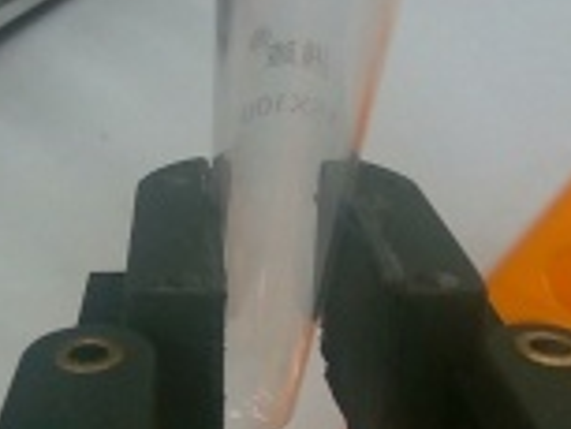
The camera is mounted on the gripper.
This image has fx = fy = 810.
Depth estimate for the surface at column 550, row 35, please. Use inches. 11.3in
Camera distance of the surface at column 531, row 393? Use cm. 7.0cm
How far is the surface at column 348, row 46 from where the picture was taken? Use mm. 77mm
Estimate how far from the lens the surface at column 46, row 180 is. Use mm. 261mm
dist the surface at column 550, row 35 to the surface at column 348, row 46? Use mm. 230mm
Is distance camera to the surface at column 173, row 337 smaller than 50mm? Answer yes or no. no
